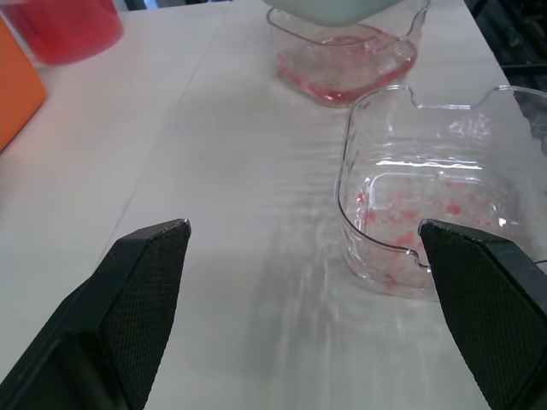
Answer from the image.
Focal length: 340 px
From the camera's point of view, is pixel (249, 97) more than 65 centimeters away? Answer in JSON. Answer: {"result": false}
How far is pixel (267, 342) from me, looking through this camera (centimeters)? Answer in JSON. Answer: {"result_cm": 22.3}
Estimate the distance between the camera and pixel (216, 67). Measure in centimeters. Answer in JSON. Answer: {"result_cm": 47.6}
Pixel (26, 146) — depth (centimeters)? Answer in JSON. Answer: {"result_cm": 42.1}
In this picture, how far from the camera is pixel (465, 258) (centimeters)? Answer in JSON. Answer: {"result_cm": 7.9}
Check whether pixel (491, 307) lies at a greater depth than pixel (371, 291). Answer in JSON. Answer: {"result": false}
